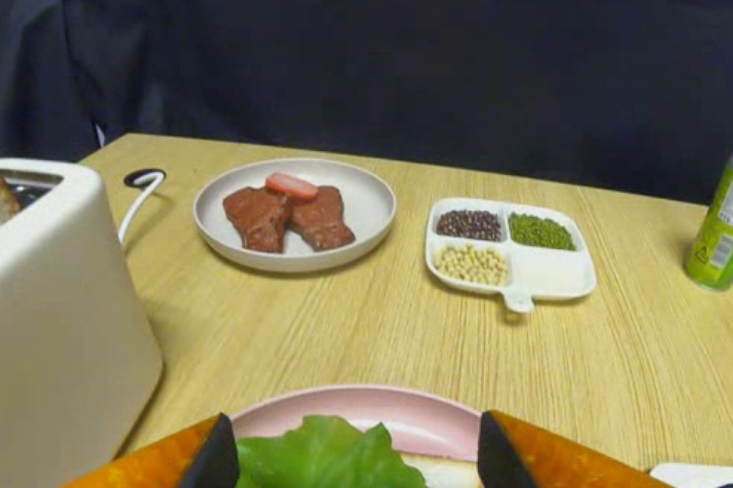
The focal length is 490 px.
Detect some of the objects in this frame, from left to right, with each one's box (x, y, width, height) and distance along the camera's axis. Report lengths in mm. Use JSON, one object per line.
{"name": "white round plate", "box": [194, 159, 202, 114], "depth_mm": 529}
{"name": "brown meat piece", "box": [223, 187, 68, 67], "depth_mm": 460}
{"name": "brown meat piece", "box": [288, 185, 68, 66], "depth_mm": 477}
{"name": "white divided dish", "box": [424, 197, 172, 116], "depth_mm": 418}

